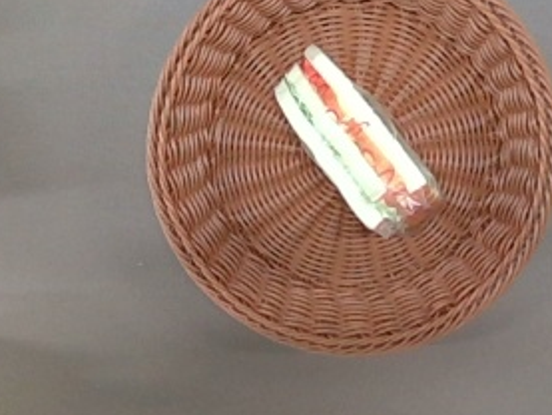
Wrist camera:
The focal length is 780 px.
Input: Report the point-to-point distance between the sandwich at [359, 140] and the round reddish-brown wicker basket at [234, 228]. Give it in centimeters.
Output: 15 centimeters
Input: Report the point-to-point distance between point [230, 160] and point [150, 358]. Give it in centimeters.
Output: 18 centimeters
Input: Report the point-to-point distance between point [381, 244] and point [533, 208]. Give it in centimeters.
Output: 12 centimeters
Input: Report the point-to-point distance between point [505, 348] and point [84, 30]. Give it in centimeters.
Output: 41 centimeters
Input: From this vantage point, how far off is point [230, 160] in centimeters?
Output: 60 centimeters
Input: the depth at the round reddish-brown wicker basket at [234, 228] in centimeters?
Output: 61 centimeters
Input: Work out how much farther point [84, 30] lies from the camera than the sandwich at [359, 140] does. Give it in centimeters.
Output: 10 centimeters
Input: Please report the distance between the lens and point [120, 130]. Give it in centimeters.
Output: 62 centimeters
